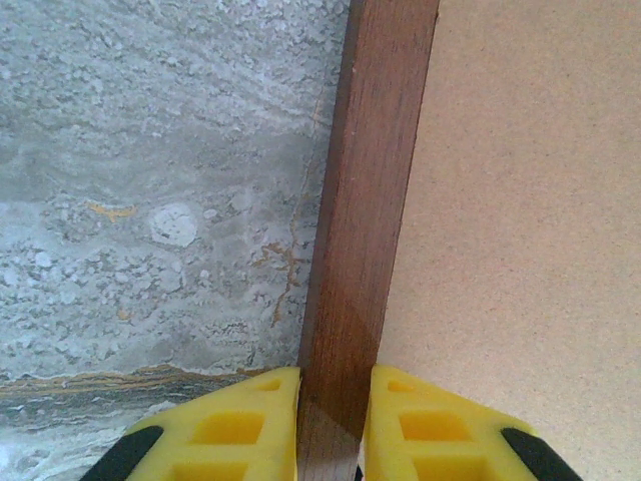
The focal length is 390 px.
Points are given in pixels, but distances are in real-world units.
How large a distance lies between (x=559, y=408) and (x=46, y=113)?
157mm

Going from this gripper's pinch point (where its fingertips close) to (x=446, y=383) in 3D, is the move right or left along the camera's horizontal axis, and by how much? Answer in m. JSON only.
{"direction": "right", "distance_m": 0.032}

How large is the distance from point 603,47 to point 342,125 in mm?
76

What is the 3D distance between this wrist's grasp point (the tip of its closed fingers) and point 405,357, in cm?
2.4

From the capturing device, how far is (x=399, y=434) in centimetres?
6.1

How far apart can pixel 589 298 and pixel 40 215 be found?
144 millimetres

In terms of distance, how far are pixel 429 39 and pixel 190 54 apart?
5.1 centimetres

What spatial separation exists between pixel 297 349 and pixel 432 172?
5.6 cm

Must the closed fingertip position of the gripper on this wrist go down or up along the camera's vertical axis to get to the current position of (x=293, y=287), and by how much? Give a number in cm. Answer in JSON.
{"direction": "up", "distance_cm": 2.4}

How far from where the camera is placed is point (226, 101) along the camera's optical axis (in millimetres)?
88

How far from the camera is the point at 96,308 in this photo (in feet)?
0.297

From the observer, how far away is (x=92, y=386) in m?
0.093

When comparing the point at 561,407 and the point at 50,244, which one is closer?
the point at 50,244

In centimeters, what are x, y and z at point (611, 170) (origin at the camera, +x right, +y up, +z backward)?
(7.9, 1.9, -10.7)

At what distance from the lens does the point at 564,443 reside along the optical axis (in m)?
0.121

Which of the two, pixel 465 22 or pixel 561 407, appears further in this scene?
pixel 561 407

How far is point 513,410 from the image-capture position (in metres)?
0.116

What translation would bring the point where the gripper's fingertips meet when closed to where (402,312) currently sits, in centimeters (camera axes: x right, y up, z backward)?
(1.9, 1.7, -1.0)

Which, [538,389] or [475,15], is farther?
[538,389]

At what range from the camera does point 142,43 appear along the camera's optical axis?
83 millimetres

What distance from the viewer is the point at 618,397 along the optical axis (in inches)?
4.81

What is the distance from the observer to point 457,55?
95 mm

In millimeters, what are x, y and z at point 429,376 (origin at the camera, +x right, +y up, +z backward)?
(28, -37, -107)

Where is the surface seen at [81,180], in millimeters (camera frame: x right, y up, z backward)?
(-54, 13, -86)
